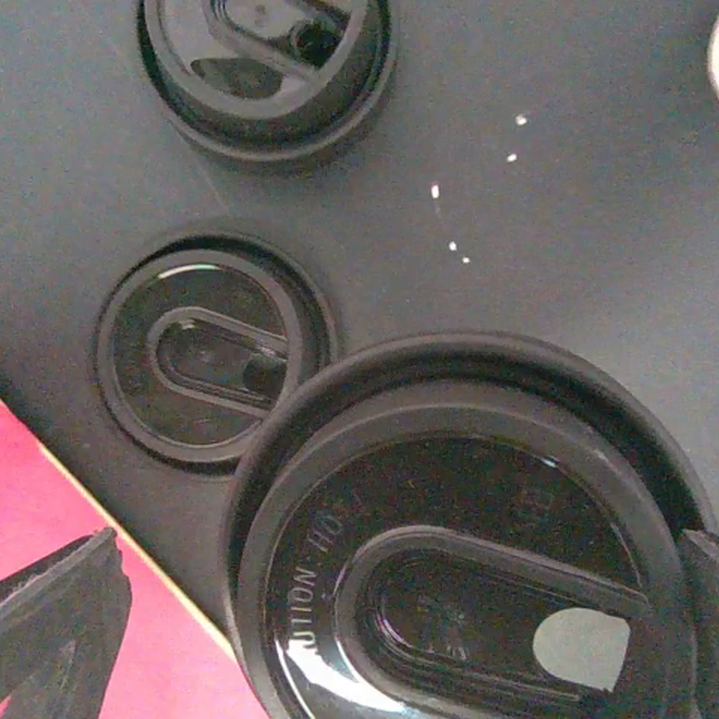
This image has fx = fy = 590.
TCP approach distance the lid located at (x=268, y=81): 0.13 m
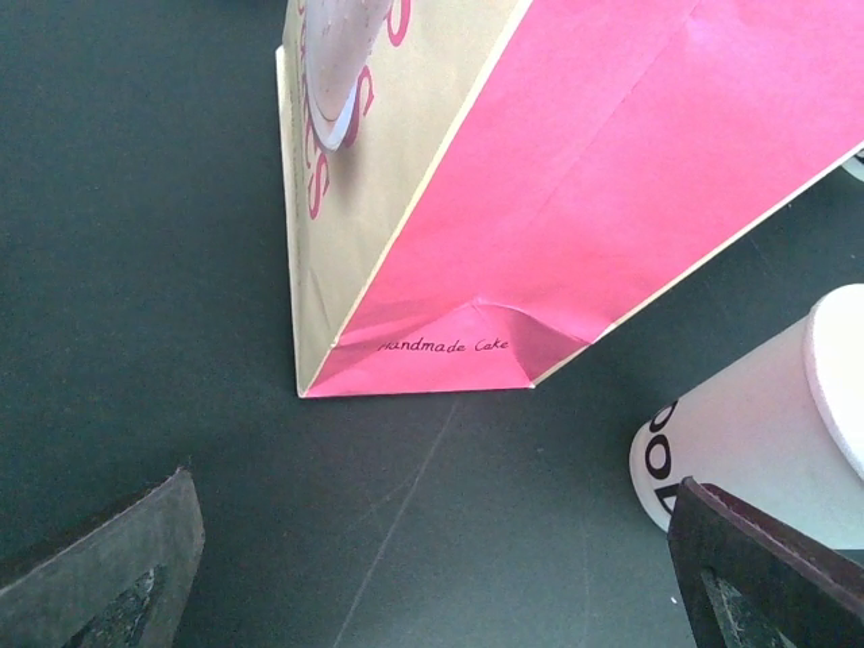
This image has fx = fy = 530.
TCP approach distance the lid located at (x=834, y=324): 0.08 m
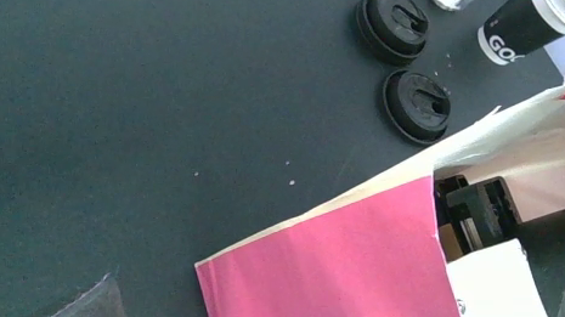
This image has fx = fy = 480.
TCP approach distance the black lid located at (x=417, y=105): 0.39 m
